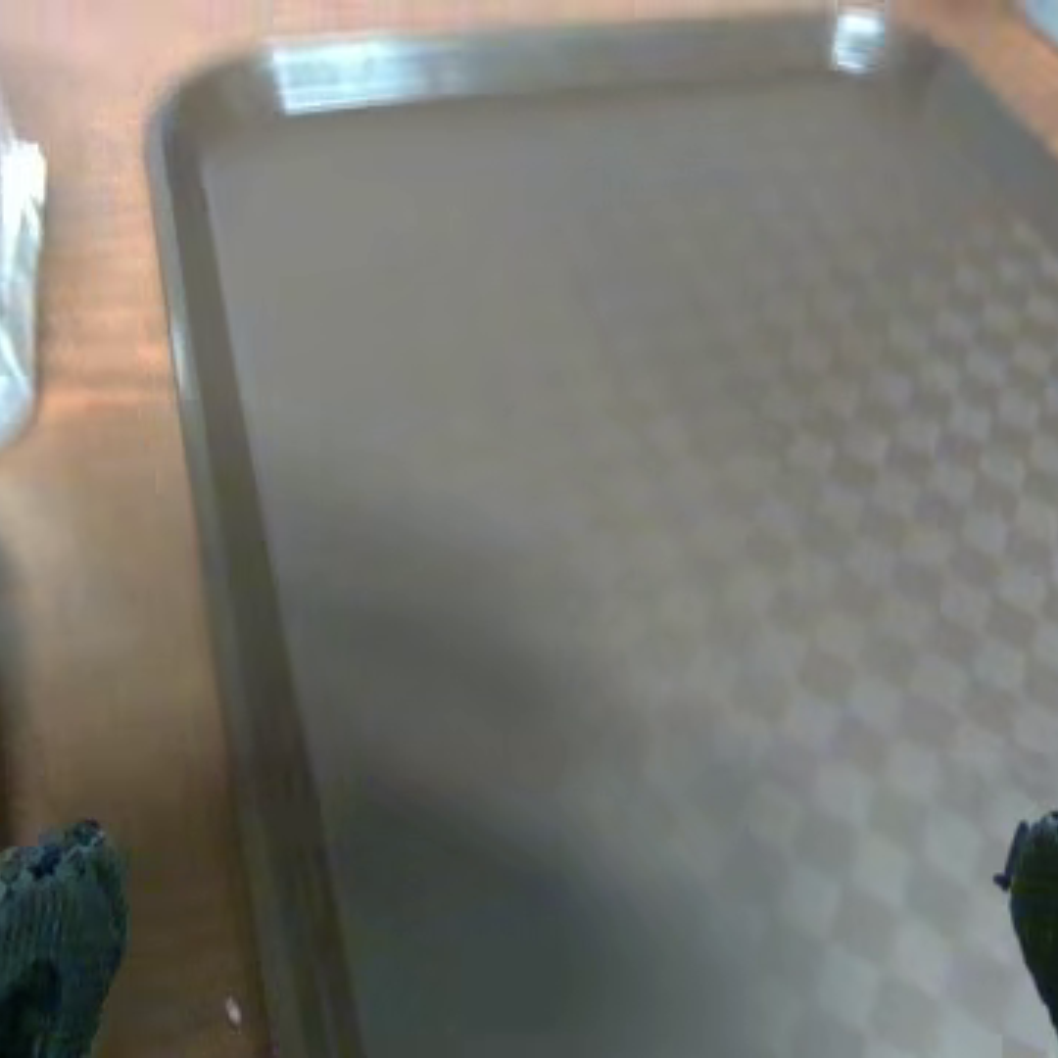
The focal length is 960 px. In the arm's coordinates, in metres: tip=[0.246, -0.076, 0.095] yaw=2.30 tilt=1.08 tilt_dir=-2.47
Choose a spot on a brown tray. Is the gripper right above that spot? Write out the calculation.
Brown tray: at (786, 542)
Going straight down, the gripper lands at: (490, 1021)
Error right in the picture ~ 0.070 m
Error up in the picture ~ 0.113 m
Picture right, in the arm's axes = (cos(yaw), sin(yaw)) = (cos(2.30), sin(2.30)) = (-0.666, 0.746)
Picture up, in the arm's axes = (-sin(yaw), cos(yaw)) = (-0.746, -0.666)
Move = error right * picture right + error up * picture up = 0.070 * (-0.666, 0.746) + 0.113 * (-0.746, -0.666) = (-0.131, -0.023) m
Target = tip + move = (0.246, -0.076) + (-0.131, -0.023) = (0.115, -0.099) m
Distance to move = sqrt((-0.131)**2 + (-0.023)**2) = 0.133 m
Lined up (within 0.02 m)? 0.133 >= 0.02, so no
